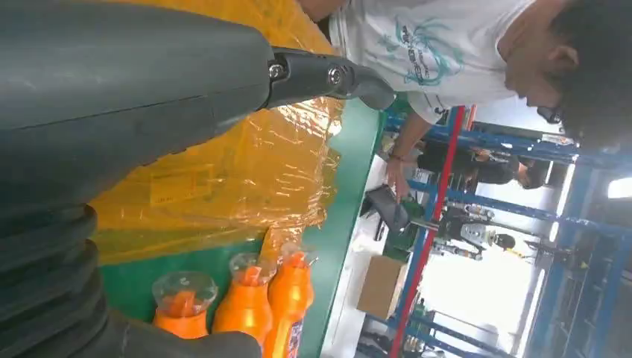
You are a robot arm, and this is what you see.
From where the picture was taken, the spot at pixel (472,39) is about 599 millimeters away.
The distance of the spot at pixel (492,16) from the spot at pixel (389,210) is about 616 millimeters.
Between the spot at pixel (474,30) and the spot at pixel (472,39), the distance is 17 millimeters.
